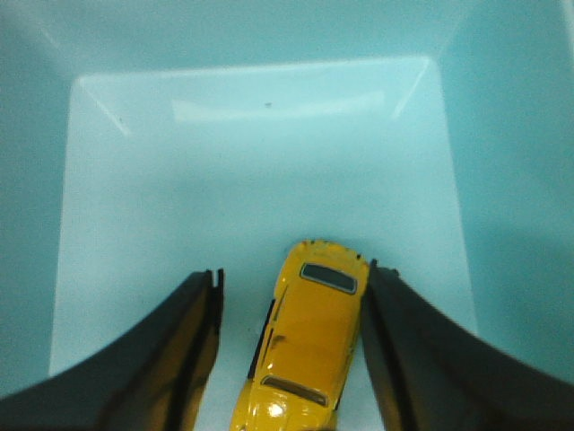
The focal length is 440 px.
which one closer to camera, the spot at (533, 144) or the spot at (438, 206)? the spot at (533, 144)
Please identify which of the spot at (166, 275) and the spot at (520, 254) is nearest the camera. the spot at (520, 254)
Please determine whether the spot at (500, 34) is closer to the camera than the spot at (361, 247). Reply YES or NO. YES
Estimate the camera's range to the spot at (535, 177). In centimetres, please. 17.9 cm
